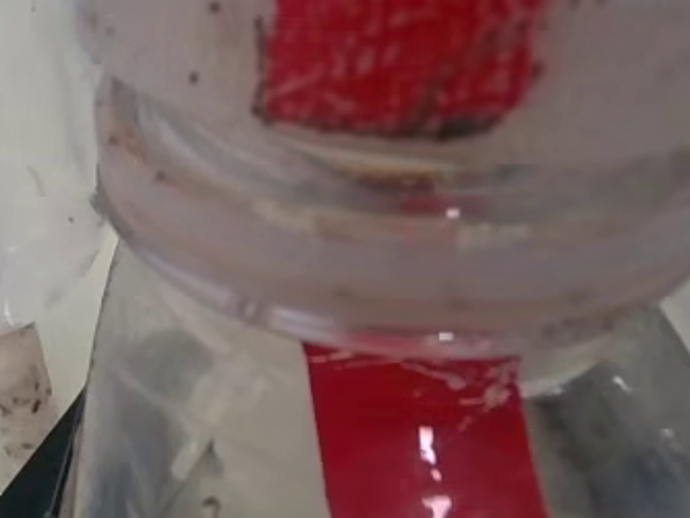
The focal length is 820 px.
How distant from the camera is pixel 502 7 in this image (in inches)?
3.55

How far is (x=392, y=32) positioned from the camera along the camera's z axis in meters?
0.090

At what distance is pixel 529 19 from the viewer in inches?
3.66

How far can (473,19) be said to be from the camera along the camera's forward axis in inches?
3.55

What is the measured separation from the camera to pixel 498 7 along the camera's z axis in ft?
0.295

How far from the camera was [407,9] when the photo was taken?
0.287 ft
